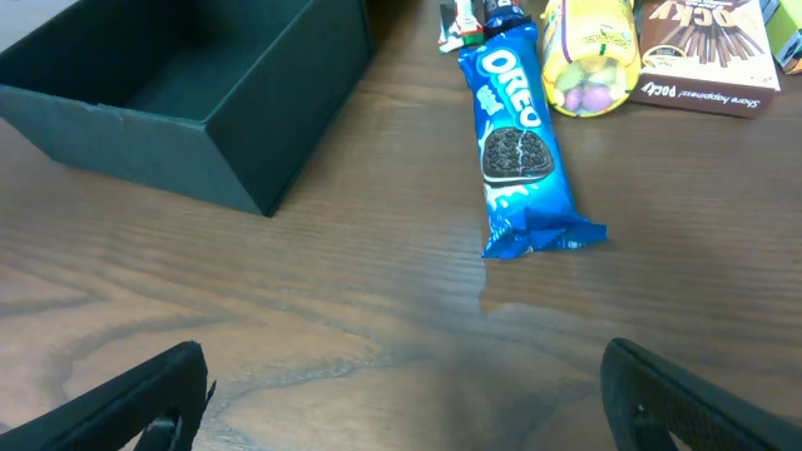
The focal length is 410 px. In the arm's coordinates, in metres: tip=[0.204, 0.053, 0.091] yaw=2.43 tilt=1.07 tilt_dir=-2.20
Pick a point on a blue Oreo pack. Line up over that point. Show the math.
Blue Oreo pack: at (539, 223)
Going straight down, the gripper lands at: (430, 441)
Error right in the image ~ 0.058 m
Error up in the image ~ 0.089 m
Image right, in the arm's axes = (cos(yaw), sin(yaw)) = (cos(2.43), sin(2.43)) = (-0.757, 0.653)
Image up, in the arm's axes = (-sin(yaw), cos(yaw)) = (-0.653, -0.757)
Move = error right * image right + error up * image up = 0.058 * (-0.757, 0.653) + 0.089 * (-0.653, -0.757) = (-0.102, -0.029) m
Goal = tip + move = (0.204, 0.053) + (-0.102, -0.029) = (0.102, 0.024) m
Length of the move = sqrt((-0.102)**2 + (-0.029)**2) = 0.106 m
Lined up to begin with (within 0.02 m)? 0.106 >= 0.02, so no
